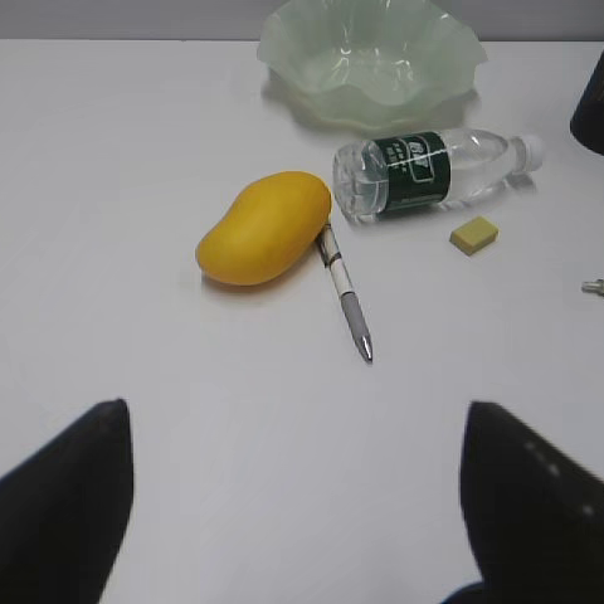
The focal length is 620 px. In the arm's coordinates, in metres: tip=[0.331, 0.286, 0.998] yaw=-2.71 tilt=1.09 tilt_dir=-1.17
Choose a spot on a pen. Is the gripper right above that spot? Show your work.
Pen: at (346, 293)
Where the gripper would land: below the image
Offset right in the image ~ 0.058 m
Offset up in the image ~ 0.230 m
Image right, in the arm's axes = (cos(yaw), sin(yaw)) = (cos(-2.71), sin(-2.71)) = (-0.908, -0.418)
Image up, in the arm's axes = (-sin(yaw), cos(yaw)) = (0.418, -0.908)
Move = offset right * image right + offset up * image up = 0.058 * (-0.908, -0.418) + 0.230 * (0.418, -0.908) = (0.043, -0.233) m
Target = tip + move = (0.331, 0.286) + (0.043, -0.233) = (0.374, 0.053) m
Length of the move = sqrt(0.043**2 + (-0.233)**2) = 0.237 m
Lined up (within 0.02 m)? 0.237 >= 0.02, so no
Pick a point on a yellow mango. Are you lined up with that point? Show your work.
Yellow mango: at (264, 227)
Where the gripper would land: below the image
Offset right in the image ~ -0.004 m
Offset up in the image ~ 0.254 m
Image right, in the arm's axes = (cos(yaw), sin(yaw)) = (cos(-2.71), sin(-2.71)) = (-0.908, -0.418)
Image up, in the arm's axes = (-sin(yaw), cos(yaw)) = (0.418, -0.908)
Move = offset right * image right + offset up * image up = -0.004 * (-0.908, -0.418) + 0.254 * (0.418, -0.908) = (0.110, -0.229) m
Target = tip + move = (0.331, 0.286) + (0.110, -0.229) = (0.441, 0.057) m
Length of the move = sqrt(0.110**2 + (-0.229)**2) = 0.254 m
Lined up (within 0.02 m)? 0.254 >= 0.02, so no
